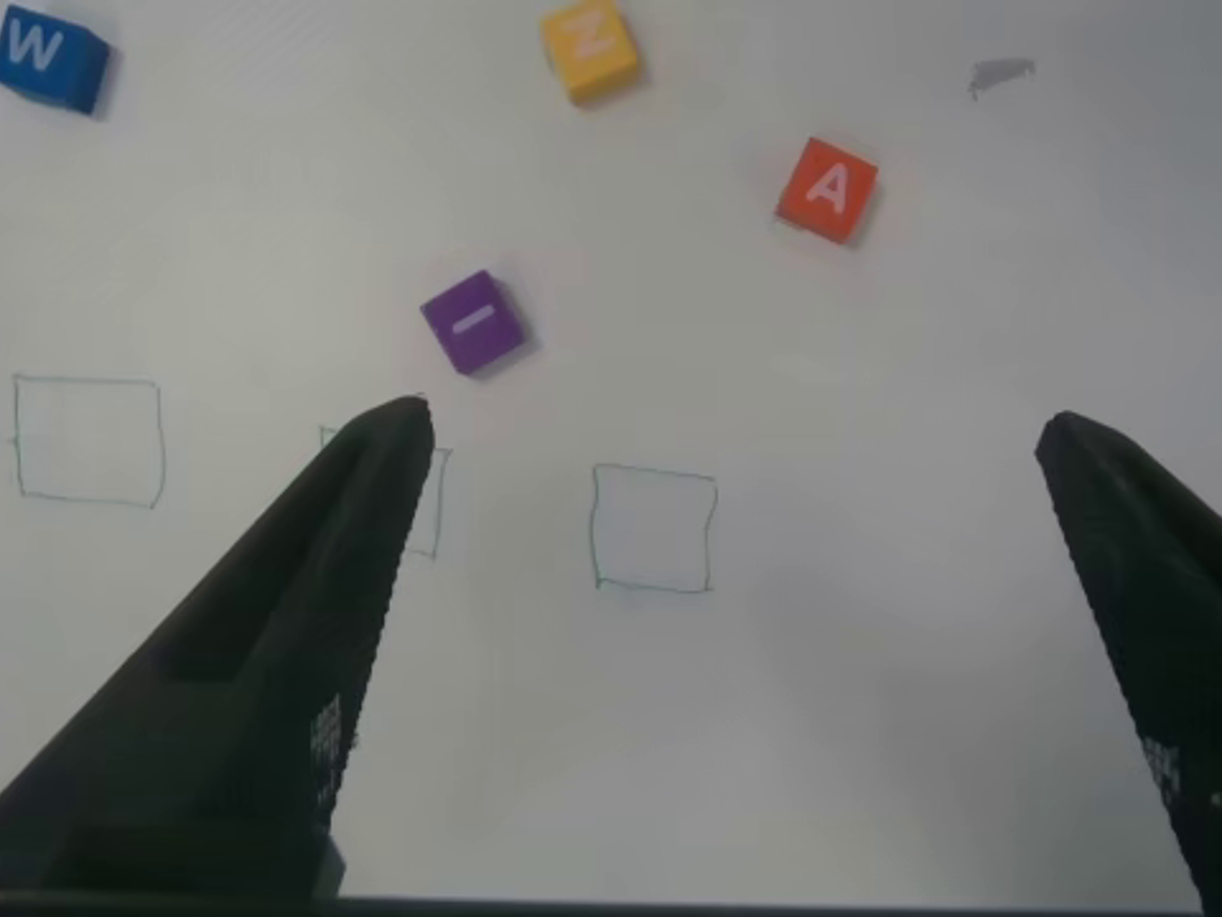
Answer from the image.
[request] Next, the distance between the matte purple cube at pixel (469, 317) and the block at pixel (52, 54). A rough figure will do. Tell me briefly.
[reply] Estimated: 0.19 m.
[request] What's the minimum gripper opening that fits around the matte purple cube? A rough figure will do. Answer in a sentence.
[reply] It's about 0.03 m across.
